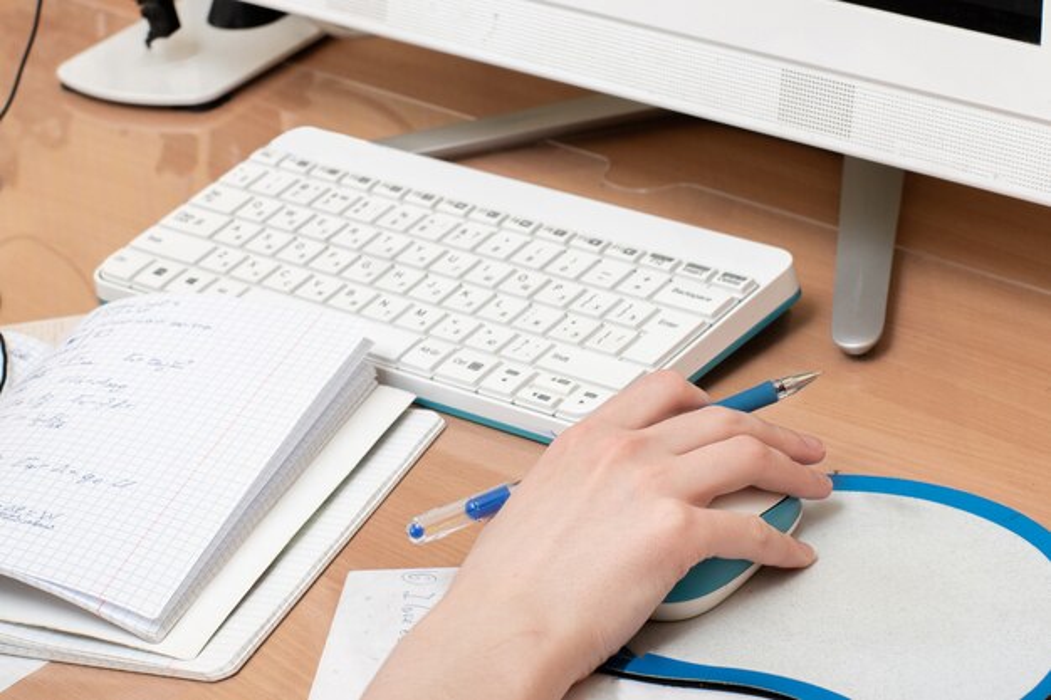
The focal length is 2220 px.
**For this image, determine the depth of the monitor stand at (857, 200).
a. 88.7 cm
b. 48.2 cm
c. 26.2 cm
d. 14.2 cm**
a

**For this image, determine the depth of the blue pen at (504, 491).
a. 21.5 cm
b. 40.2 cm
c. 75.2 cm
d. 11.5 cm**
c

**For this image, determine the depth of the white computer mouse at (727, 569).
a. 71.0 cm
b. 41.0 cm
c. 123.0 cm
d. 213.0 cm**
a

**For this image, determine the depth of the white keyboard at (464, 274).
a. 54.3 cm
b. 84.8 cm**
b

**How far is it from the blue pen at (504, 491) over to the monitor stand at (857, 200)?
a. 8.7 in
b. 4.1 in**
a

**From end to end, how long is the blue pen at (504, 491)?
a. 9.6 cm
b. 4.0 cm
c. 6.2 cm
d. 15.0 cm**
d

